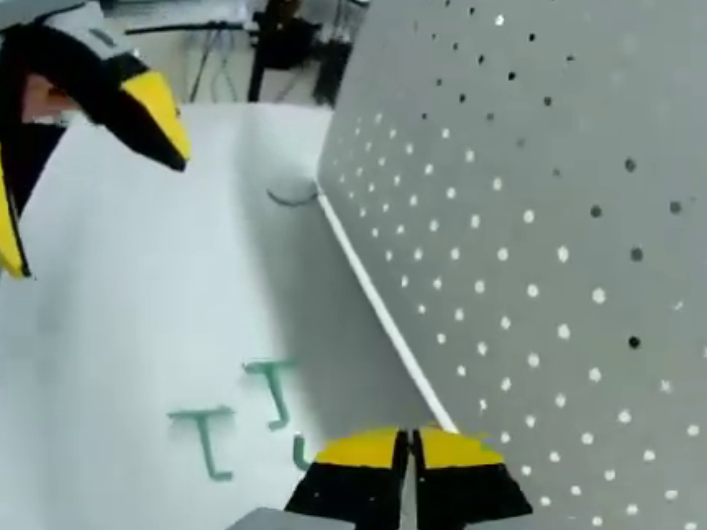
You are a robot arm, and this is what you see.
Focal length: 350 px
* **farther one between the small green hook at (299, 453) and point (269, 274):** Point (269, 274).
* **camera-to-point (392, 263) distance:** 0.264 m.
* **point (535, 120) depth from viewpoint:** 0.138 m.
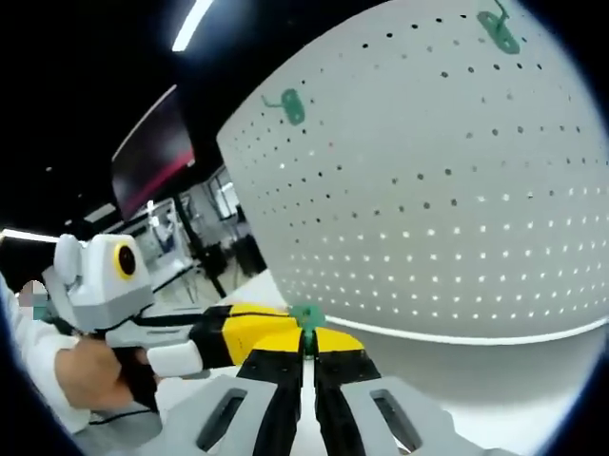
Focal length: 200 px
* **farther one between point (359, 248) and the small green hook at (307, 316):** Point (359, 248).
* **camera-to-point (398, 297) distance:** 0.215 m.
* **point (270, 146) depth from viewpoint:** 0.241 m.
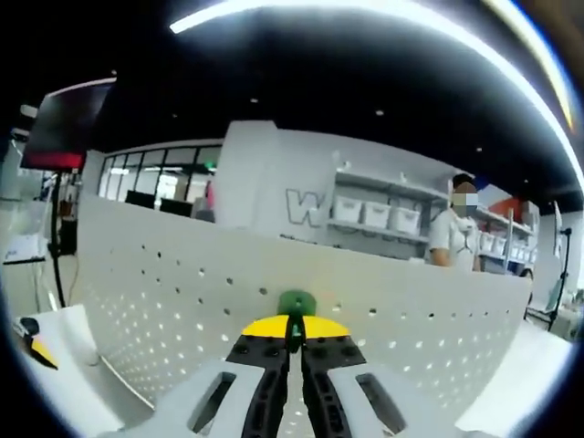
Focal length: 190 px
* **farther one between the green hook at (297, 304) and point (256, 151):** Point (256, 151).
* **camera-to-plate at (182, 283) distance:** 0.137 m.
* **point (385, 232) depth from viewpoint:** 1.919 m.
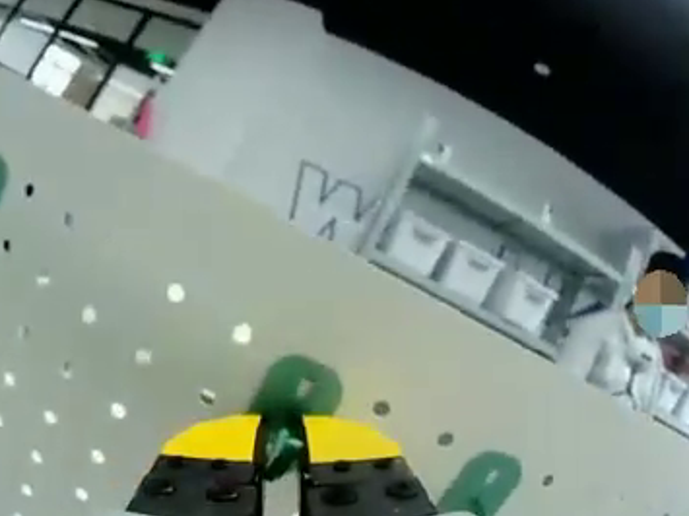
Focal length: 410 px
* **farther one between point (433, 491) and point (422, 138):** Point (422, 138).
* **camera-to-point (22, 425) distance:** 0.125 m.
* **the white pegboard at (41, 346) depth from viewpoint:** 0.126 m.
